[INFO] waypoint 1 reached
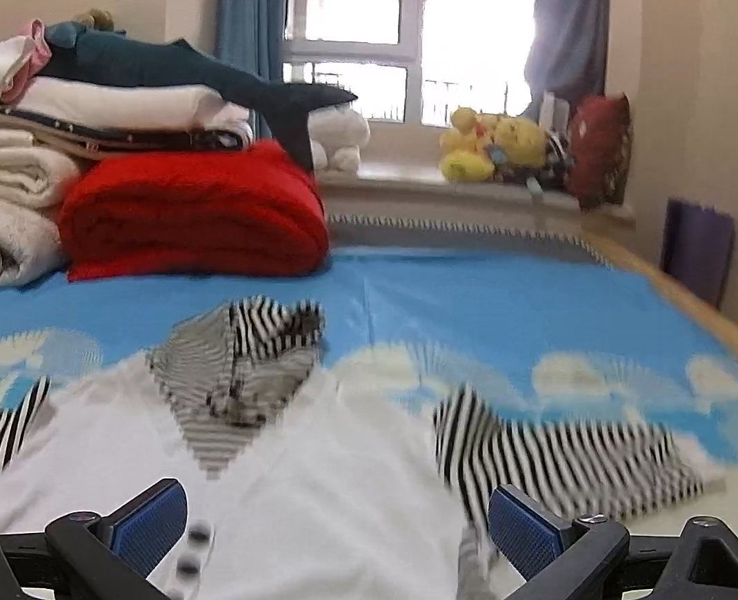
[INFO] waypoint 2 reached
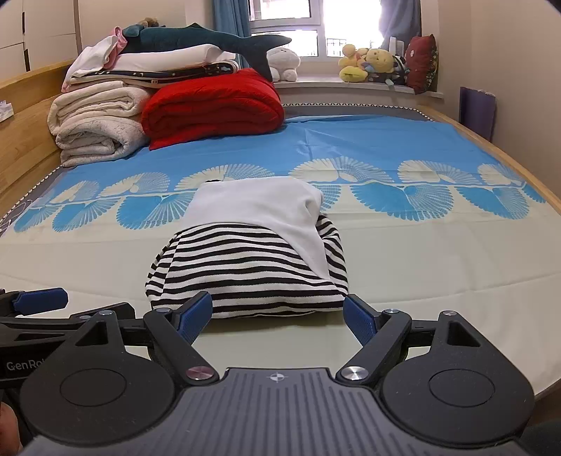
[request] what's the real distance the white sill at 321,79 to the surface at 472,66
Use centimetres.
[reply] around 95.7 centimeters
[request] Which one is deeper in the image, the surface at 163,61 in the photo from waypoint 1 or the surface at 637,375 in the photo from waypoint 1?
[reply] the surface at 163,61 in the photo from waypoint 1
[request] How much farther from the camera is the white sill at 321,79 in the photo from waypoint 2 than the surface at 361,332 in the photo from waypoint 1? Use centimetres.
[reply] 47.3 centimeters
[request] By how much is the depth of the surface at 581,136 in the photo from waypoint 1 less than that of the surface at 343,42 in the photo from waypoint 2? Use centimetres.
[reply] 23.1 centimeters
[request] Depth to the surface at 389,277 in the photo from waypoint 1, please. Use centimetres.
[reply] around 108.4 centimeters
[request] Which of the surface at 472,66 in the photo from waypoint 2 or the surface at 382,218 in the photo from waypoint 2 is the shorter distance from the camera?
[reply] the surface at 382,218 in the photo from waypoint 2
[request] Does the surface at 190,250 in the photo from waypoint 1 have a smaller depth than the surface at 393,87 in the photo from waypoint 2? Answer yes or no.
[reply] yes
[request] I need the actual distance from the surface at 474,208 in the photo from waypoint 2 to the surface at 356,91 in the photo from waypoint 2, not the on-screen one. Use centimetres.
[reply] around 106.3 centimeters
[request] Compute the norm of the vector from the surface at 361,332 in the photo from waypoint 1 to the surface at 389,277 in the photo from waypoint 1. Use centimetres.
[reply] around 28.0 centimeters
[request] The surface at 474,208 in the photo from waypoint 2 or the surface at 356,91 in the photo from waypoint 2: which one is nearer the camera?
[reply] the surface at 474,208 in the photo from waypoint 2
